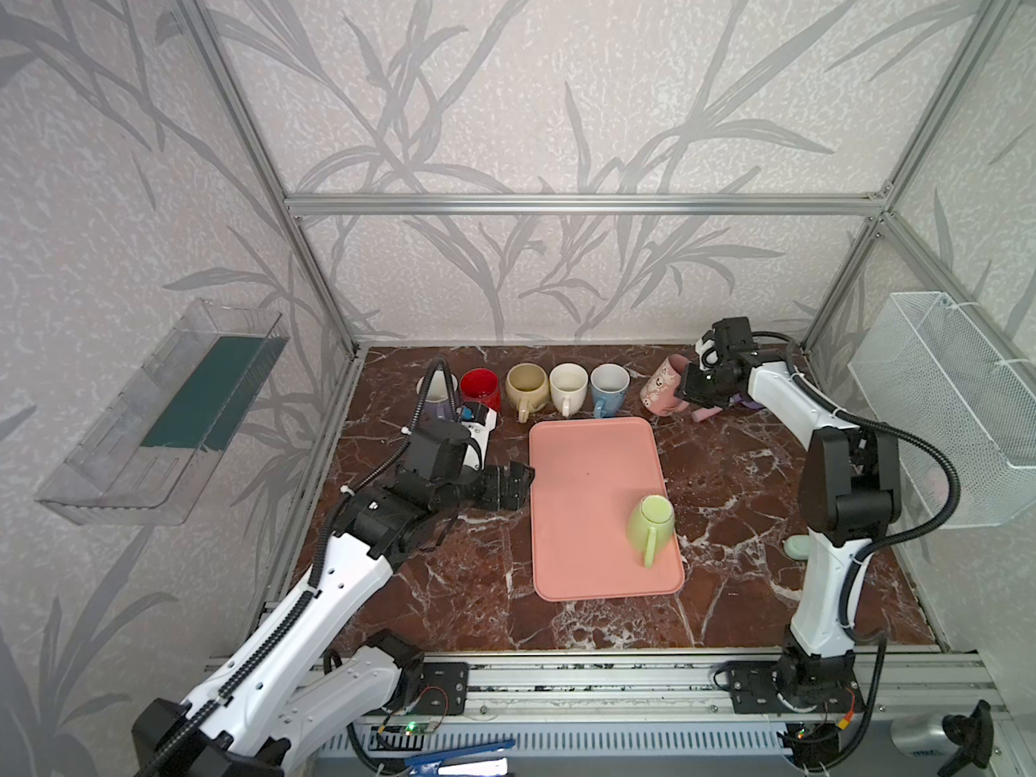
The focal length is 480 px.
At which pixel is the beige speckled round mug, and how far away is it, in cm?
(524, 384), 110.6 cm
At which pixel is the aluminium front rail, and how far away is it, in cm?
(616, 702), 74.4 cm
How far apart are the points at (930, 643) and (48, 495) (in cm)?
125.9
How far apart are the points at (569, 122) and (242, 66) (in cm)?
54.7
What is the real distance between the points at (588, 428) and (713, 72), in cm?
69.6
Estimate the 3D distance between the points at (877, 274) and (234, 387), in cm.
121.3
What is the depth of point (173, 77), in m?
0.72
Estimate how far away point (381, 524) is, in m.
0.50
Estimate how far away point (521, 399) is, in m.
1.03
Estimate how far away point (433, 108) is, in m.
0.85
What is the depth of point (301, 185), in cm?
94.9
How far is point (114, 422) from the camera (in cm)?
62.1
